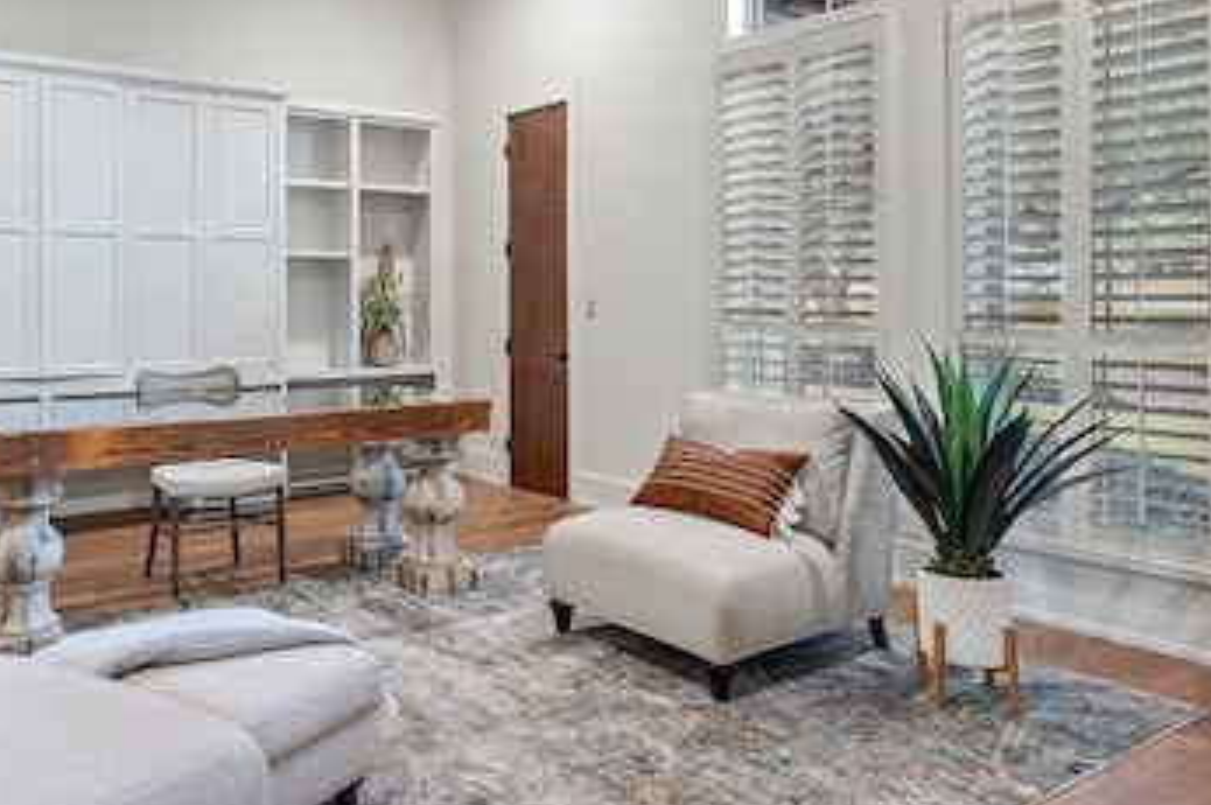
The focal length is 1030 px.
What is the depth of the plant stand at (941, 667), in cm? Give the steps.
Edges: (916, 669), (1020, 669)
Actual size ≈ 29.6 cm
Size in the image = 1020 - 916 = 104 px
Depth = focal length · actual size / size in the image = 1030 · 29.6 / 104 = 293.2 cm
